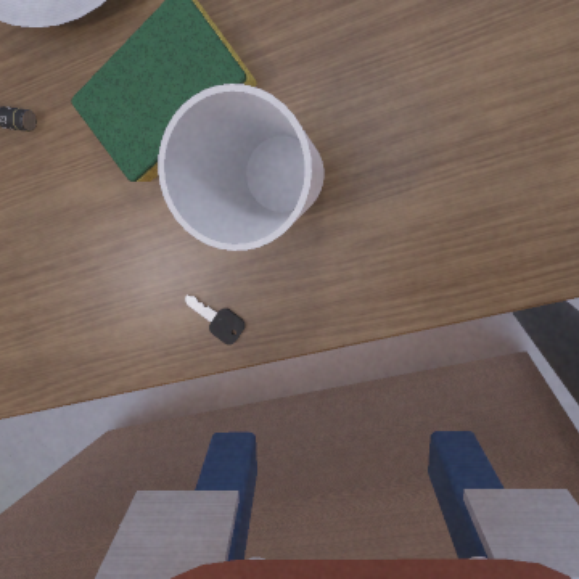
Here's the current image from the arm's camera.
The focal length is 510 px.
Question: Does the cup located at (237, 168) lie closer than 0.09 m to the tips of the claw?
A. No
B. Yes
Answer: A

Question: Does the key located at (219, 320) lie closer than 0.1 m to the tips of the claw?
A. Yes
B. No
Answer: B

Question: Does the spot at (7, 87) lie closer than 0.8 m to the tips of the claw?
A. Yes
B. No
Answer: A

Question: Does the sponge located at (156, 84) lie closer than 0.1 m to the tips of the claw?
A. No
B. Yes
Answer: A

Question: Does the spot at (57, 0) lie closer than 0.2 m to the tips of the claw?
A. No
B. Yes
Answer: A

